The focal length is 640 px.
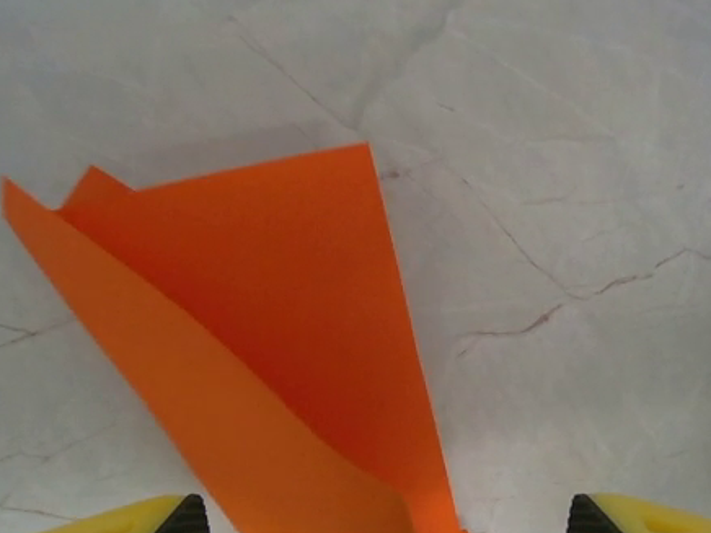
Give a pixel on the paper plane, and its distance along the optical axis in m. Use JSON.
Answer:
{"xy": [286, 383], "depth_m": 0.155}

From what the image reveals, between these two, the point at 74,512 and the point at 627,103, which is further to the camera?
the point at 627,103

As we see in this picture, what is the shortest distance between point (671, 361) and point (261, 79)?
13.1cm

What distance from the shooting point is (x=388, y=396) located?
15.8 centimetres

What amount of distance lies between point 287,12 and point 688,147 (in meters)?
0.116

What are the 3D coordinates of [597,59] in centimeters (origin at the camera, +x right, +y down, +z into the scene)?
(6.7, -5.7, 17.6)

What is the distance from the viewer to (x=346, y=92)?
0.549 feet

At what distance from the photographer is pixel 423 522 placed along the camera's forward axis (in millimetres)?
155

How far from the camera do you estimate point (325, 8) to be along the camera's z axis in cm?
16.9

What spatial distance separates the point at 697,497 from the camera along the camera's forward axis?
16.4 cm

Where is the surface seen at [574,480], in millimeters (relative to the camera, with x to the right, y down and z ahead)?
(57, 55, 162)

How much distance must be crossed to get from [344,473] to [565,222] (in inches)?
3.40

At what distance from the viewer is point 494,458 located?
0.160m

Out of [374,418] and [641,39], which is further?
[641,39]

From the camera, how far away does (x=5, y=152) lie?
0.157 meters

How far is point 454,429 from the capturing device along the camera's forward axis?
160 millimetres
